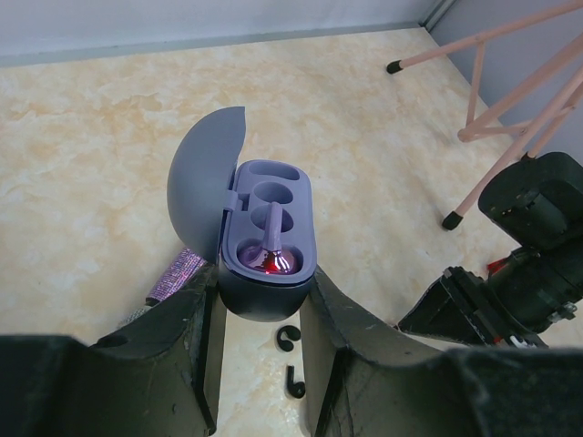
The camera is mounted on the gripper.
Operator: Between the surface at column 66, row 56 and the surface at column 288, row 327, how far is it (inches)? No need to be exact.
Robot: approximately 16 in
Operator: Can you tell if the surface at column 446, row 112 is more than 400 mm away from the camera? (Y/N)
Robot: Y
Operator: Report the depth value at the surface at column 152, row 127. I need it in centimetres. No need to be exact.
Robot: approximately 46 cm
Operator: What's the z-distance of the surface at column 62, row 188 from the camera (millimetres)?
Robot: approximately 381 mm
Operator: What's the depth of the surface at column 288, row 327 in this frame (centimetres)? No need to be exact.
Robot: approximately 41 cm
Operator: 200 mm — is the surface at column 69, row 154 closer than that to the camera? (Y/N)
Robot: N
